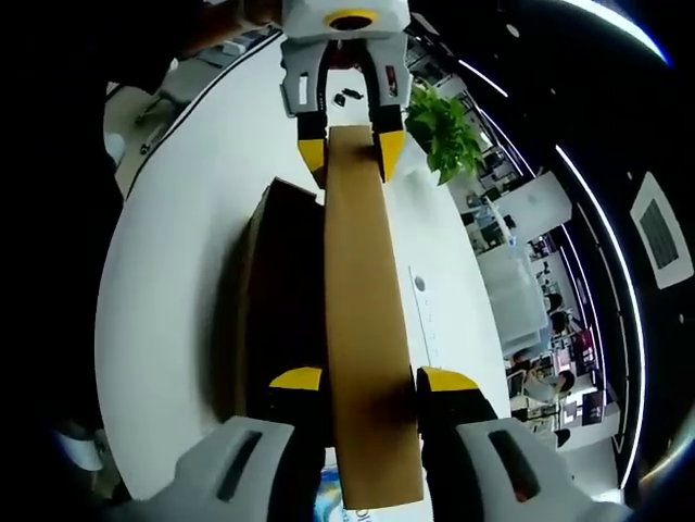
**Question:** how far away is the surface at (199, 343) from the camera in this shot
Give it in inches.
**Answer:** 7.8in

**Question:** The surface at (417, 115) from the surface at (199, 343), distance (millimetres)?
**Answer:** 767mm

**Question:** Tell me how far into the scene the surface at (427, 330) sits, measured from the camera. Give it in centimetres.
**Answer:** 49.3cm

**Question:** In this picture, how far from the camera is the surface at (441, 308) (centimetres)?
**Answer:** 57.3cm

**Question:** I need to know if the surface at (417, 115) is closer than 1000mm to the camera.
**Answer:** Yes

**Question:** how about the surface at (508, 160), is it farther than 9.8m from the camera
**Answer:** No

